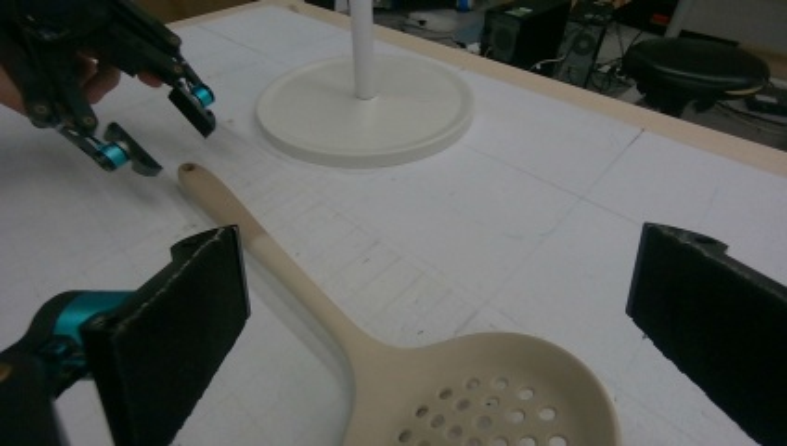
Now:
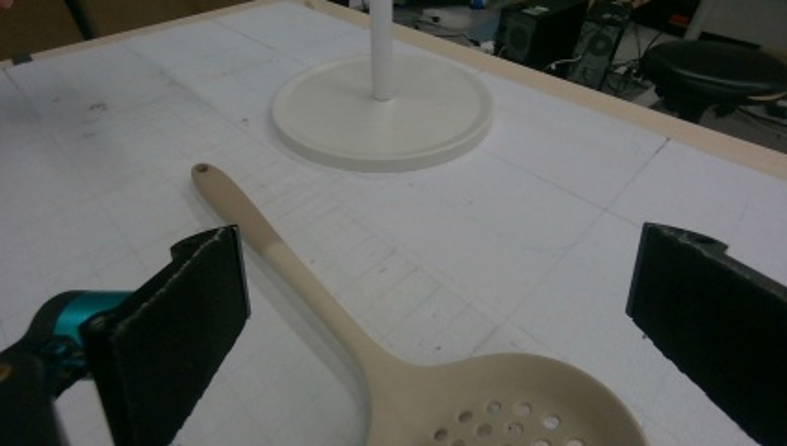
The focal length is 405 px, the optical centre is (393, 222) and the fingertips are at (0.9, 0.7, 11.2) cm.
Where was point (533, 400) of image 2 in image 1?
[510, 375]
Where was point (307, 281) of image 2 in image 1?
[292, 272]
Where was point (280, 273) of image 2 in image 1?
[266, 266]
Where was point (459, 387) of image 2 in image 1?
[440, 367]
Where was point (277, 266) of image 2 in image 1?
[263, 259]
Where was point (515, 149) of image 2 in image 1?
[496, 143]
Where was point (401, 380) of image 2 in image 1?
[384, 362]
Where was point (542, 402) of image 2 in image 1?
[519, 376]
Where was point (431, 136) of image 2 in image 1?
[413, 132]
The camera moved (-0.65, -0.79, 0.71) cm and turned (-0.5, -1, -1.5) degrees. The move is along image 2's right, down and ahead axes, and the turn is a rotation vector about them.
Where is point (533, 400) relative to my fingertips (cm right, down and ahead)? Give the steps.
Same point in image 1: (510, 375)
Lens distortion: small
Corrected for the turn = (510, 375) rotated by (0.5, 1, 1.5) degrees = (513, 375)
Disparity in y = 375 - 400 = -25 px
Pixels from centre = 375 - 222 = 153 px
Depth = (focal length * move down - pixels from centre * move ahead) / disparity = (405 * (-0.79) - 153 * 0.71) / (-25) = (-319.95 - 108.63) / (-25) = -428.58 / (-25) = 17.1 cm
Right of the camera = (x - centre x) * depth / focal length = (533 - 393) * 17.1 / 405 = 5.9 cm
Down from the camera = (y - centre y) * depth / focal length = (400 - 222) * 17.1 / 405 = 7.5 cm
From the fingertips = (right, down, depth) - fingertips = (5.9, 7.5, 17.1) - (0.9, 0.7, 11.2) = (5.0, 6.8, 5.9) cm
Between the fingers? no
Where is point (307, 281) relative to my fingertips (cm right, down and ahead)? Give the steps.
Same point in image 1: (292, 272)
Lens distortion: small
Corrected for the turn = (292, 272) rotated by (0.5, 1, 1.5) degrees = (298, 266)
Disparity in y = 266 - 281 = -15 px
Pixels from centre = 266 - 222 = 44 px
Depth = (focal length * move down - pixels from centre * move ahead) / disparity = (405 * (-0.79) - 44 * 0.71) / (-15) = (-319.95 - 31.24) / (-15) = -351.19 / (-15) = 23.4 cm
Right of the camera = (x - centre x) * depth / focal length = (307 - 393) * 23.4 / 405 = -5.0 cm
Down from the camera = (y - centre y) * depth / focal length = (281 - 222) * 23.4 / 405 = 3.4 cm
From the fingertips = (right, down, depth) - fingertips = (-5.0, 3.4, 23.4) - (0.9, 0.7, 11.2) = (-5.9, 2.7, 12.2) cm
Between the fingers? no
